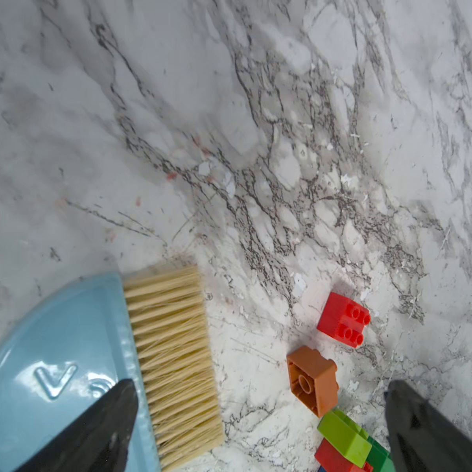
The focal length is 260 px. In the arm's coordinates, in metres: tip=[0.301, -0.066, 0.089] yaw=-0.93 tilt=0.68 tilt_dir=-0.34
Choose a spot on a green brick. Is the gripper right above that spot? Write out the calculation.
Green brick: pixel (338, 428)
Spot straight below the gripper: (192, 323)
Error right in the picture ~ 0.117 m
Error up in the picture ~ -0.109 m
Picture right, in the arm's axes = (cos(yaw), sin(yaw)) = (cos(-0.93), sin(-0.93)) = (0.598, -0.802)
Picture up, in the arm's axes = (-sin(yaw), cos(yaw)) = (0.802, 0.598)
Move = error right * picture right + error up * picture up = 0.117 * (0.598, -0.802) + (-0.109) * (0.802, 0.598) = (-0.017, -0.159) m
Target = tip + move = (0.301, -0.066) + (-0.017, -0.159) = (0.284, -0.225) m
Length of the move = sqrt((-0.017)**2 + (-0.159)**2) = 0.160 m
Lined up (within 0.02 m)? 0.160 >= 0.02, so no
